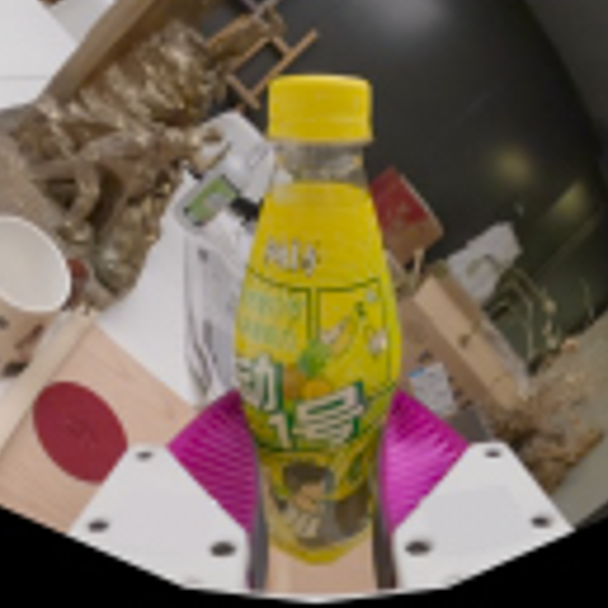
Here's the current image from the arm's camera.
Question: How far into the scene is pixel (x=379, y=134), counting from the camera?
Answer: I'd say 2.311 m.

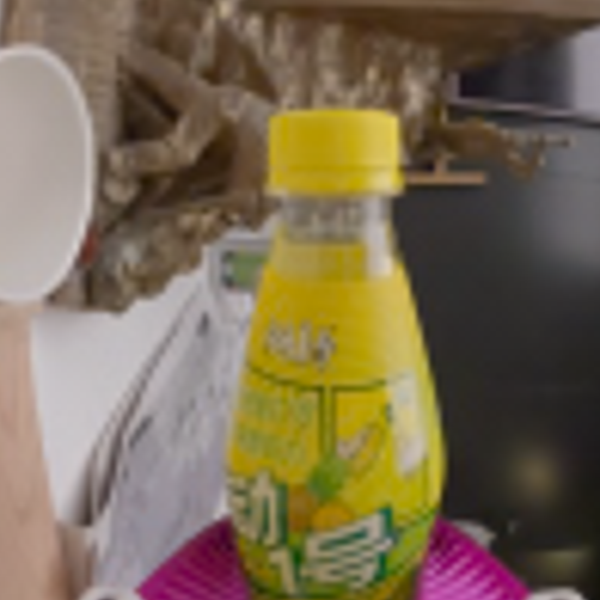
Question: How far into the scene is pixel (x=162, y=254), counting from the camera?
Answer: I'd say 0.318 m.

